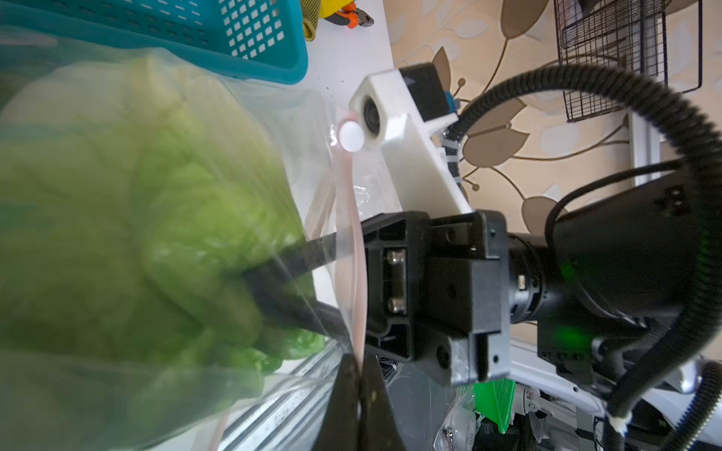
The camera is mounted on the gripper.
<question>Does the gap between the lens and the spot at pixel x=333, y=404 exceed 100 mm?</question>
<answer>Nope.</answer>
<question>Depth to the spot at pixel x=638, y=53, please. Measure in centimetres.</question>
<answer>39.0</answer>
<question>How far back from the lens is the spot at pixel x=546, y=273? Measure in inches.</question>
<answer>5.4</answer>
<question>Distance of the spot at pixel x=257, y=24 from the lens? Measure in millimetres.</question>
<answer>265</answer>
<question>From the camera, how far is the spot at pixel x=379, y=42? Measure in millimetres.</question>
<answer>548</answer>
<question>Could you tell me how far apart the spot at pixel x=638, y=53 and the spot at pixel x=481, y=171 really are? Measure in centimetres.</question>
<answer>28.8</answer>
